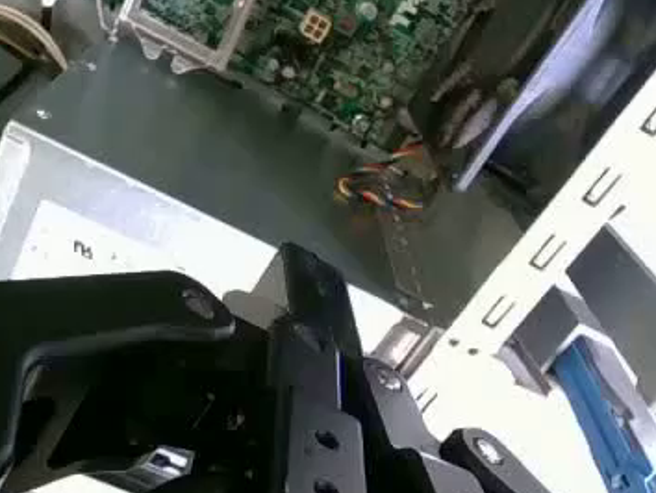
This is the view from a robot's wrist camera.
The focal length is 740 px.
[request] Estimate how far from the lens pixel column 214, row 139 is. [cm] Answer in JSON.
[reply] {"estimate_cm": 27.0}
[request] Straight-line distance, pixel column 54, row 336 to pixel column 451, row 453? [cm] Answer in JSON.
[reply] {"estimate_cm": 6.2}
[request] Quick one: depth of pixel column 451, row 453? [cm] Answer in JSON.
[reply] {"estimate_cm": 11.3}
